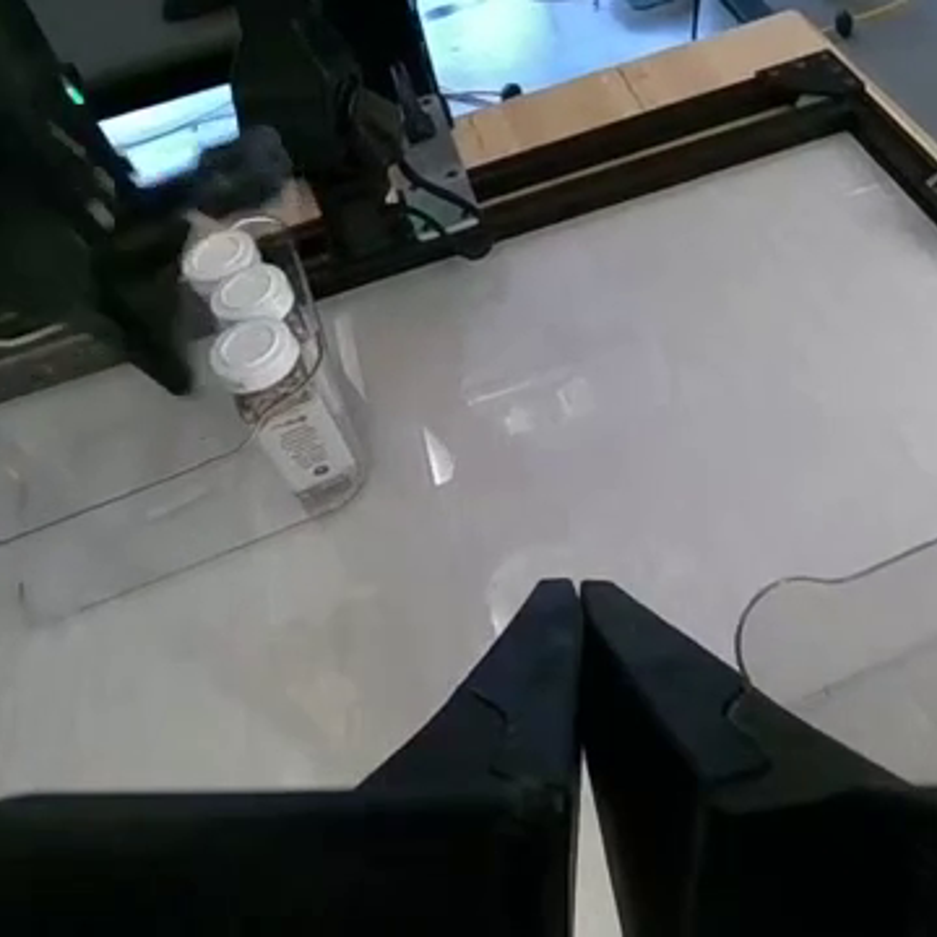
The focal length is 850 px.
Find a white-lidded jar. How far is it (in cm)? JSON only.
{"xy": [308, 438], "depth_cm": 47.5}
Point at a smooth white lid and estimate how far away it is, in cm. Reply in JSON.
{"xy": [219, 256], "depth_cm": 49.8}
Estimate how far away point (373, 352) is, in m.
0.590
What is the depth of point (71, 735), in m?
0.457
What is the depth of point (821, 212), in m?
0.585
